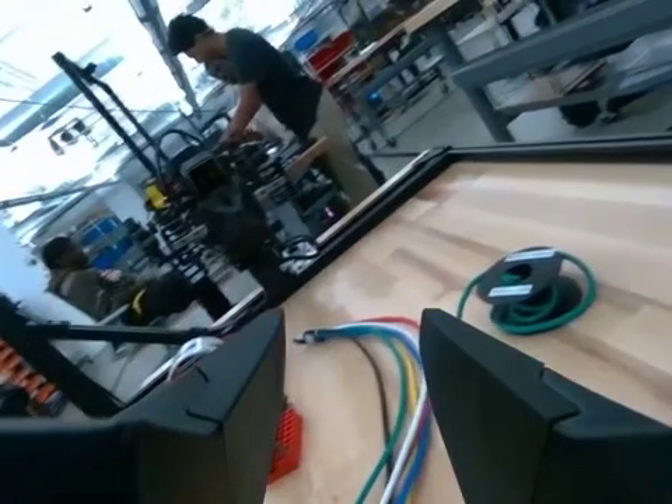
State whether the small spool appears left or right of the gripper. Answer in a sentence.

To bring the tool in line with the small spool, nudge it right.

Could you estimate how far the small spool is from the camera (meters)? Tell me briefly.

The scene depth at the small spool is 0.326 m.

